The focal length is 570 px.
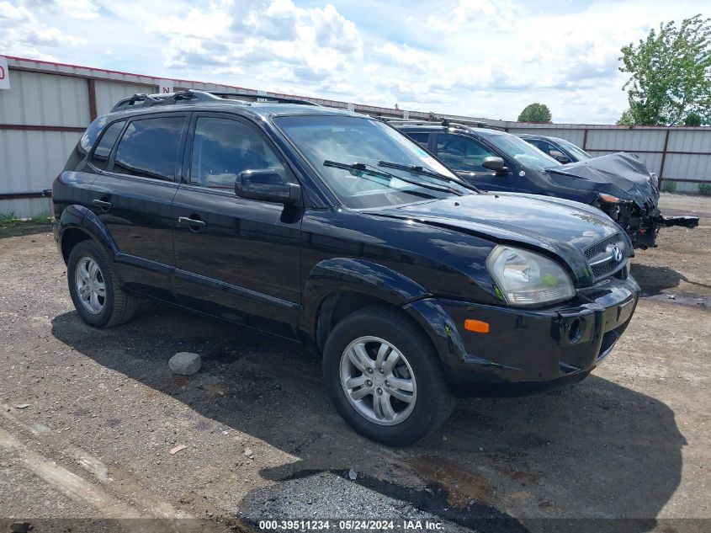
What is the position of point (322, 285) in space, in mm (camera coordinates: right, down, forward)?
(-189, 107, 3285)

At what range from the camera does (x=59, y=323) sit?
5.21 m

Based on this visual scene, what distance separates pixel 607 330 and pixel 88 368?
141 inches

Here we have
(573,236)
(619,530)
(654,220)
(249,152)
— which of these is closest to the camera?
(619,530)

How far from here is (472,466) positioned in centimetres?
309

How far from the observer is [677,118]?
30.2 m

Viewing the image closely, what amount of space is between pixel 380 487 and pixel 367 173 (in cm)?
192

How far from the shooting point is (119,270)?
464 centimetres

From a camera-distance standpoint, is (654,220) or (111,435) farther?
(654,220)

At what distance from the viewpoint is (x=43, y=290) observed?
248 inches

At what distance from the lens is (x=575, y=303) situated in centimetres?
291

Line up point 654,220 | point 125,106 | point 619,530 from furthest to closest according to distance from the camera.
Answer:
1. point 654,220
2. point 125,106
3. point 619,530

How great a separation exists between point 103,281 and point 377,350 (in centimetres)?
287

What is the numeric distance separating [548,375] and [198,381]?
2437 millimetres

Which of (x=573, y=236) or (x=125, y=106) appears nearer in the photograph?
(x=573, y=236)

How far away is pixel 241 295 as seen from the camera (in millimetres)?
3777

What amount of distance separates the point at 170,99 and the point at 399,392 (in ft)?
10.5

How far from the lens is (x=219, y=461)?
3117 millimetres

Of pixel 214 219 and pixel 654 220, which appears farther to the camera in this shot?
pixel 654 220

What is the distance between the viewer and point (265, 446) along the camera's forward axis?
3.25m

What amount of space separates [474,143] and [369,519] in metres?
6.02

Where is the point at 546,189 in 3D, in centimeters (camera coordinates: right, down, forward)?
(242, -98, 722)

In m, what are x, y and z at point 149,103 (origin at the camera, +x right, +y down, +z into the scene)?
(-1.78, -1.41, 4.92)
